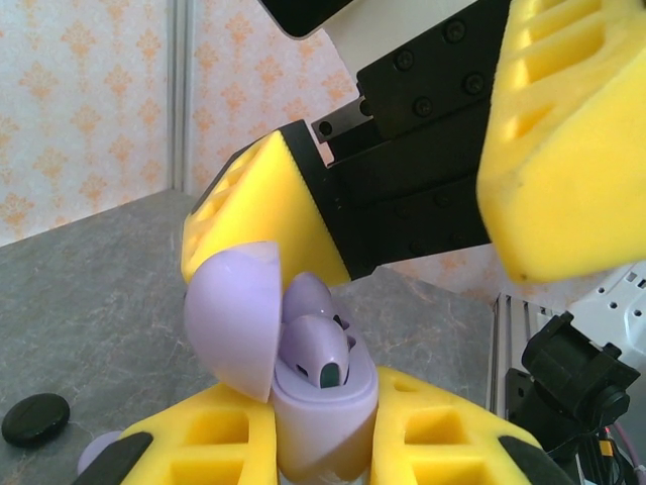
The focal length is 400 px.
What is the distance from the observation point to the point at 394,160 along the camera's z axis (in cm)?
13.6

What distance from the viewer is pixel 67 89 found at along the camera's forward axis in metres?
0.630

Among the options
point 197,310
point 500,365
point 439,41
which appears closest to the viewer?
point 197,310

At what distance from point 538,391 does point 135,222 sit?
0.669m

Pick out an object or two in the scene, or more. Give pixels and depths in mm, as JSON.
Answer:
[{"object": "small black disc", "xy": [35, 417], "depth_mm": 345}, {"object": "lilac charging case", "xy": [323, 414], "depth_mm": 64}]

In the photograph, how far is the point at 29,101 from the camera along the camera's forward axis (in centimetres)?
58.5

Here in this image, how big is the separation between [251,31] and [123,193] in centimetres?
40.5

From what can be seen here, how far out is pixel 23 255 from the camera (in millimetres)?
578

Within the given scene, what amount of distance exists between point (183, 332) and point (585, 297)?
44.8 centimetres

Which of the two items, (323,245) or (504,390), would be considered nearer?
(323,245)

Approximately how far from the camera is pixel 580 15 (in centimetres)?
6.2

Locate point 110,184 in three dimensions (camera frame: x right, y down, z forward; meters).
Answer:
(-0.403, -0.115, 0.767)

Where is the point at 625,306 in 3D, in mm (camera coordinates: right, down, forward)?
(277, 57, 354)

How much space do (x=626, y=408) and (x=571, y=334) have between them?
0.073m

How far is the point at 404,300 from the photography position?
647 mm

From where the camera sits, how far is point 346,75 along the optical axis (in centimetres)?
69.6

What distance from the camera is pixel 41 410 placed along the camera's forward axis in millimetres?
352

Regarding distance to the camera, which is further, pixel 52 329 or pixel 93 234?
pixel 93 234
